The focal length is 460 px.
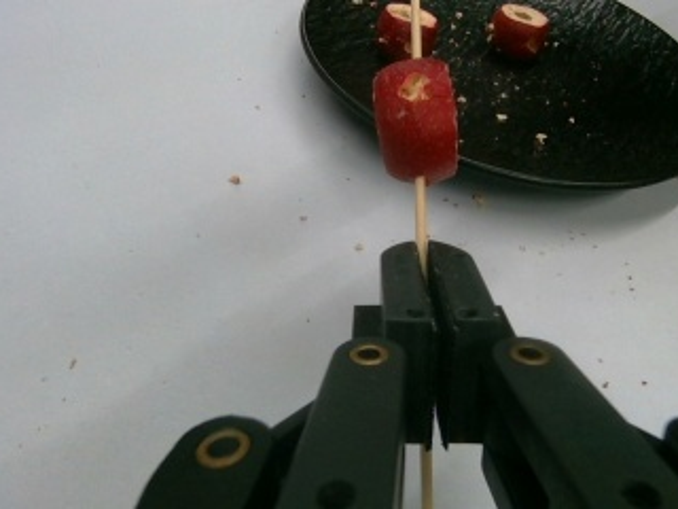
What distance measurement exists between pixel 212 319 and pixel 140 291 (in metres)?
0.025

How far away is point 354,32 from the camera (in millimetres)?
229

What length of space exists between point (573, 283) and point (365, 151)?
3.89 inches

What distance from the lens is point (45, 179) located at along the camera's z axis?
17.6 cm

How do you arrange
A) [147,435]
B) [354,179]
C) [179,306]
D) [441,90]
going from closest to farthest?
[441,90] < [147,435] < [179,306] < [354,179]

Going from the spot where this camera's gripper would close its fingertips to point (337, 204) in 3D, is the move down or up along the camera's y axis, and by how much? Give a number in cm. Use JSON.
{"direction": "up", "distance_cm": 2.7}

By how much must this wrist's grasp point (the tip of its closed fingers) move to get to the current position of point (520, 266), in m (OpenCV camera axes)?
(0.048, -0.003, 0.053)

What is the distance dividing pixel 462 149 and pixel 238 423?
0.466ft

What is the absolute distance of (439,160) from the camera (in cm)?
9.0

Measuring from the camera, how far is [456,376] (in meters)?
0.074

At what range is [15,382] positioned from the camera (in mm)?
130

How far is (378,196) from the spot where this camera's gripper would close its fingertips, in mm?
76

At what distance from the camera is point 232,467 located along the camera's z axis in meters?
0.054

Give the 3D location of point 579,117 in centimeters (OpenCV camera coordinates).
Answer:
(11.5, -6.5, 21.0)

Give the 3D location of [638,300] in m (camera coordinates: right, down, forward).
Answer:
(0.110, 0.017, 0.159)

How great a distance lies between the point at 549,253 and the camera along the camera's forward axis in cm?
17.0

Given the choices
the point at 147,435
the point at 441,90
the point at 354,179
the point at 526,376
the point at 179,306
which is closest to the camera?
the point at 526,376

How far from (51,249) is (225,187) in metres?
0.060

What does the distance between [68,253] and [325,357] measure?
0.299ft

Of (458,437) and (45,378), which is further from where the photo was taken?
(45,378)

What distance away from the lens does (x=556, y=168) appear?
17.1 cm

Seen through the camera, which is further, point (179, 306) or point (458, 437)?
point (179, 306)

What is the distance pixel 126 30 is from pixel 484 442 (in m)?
0.257

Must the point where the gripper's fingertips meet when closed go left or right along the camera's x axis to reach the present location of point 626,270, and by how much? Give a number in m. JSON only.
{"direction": "right", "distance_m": 0.092}

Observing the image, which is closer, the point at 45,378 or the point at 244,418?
the point at 244,418

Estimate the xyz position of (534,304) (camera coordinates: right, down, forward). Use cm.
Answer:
(6.9, 1.7, 15.6)

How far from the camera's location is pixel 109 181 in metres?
0.177
